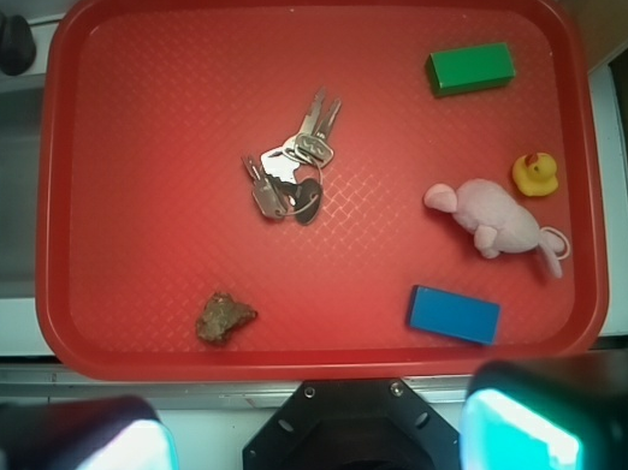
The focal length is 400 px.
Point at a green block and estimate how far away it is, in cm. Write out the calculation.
Position in the image: (469, 71)
Edge pixels: (467, 47), (474, 90)
Size in pixels = √((474 - 467)² + (90 - 47)²) = 44 px
Real size ≈ 3.3 cm
Distance = focal length · real size / size in pixels = 400 · 3.3 / 44 = 30.0 cm
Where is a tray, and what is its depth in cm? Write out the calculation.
Position in the image: (138, 130)
Edge pixels: (40, 183), (598, 183)
Size in pixels = 598 - 40 = 558 px
Real size ≈ 40.8 cm
Distance = focal length · real size / size in pixels = 400 · 40.8 / 558 = 29.2 cm
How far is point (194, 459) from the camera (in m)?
0.287
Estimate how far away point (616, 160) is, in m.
0.303
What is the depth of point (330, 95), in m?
0.297
